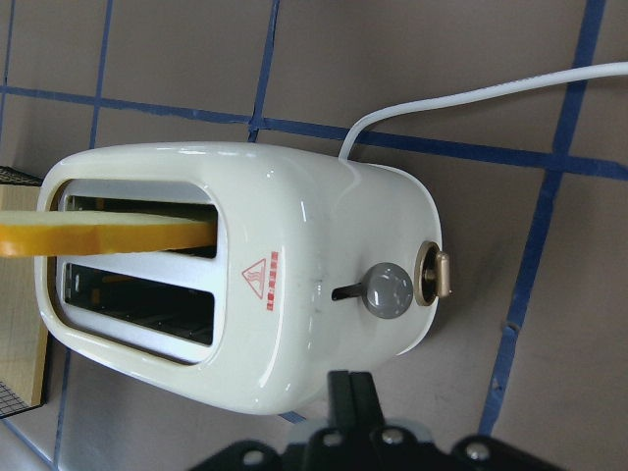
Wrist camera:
Question: For this image, determine the depth of the surface at <168, 254>. In cm, please. Just the number.
Answer: 23.2

Question: Distance, the surface at <125, 215> to the surface at <85, 272>, in cm? Just the number.
Answer: 8.7

Question: how about the grey knob, is it farther than 13 cm from the camera
Answer: Yes

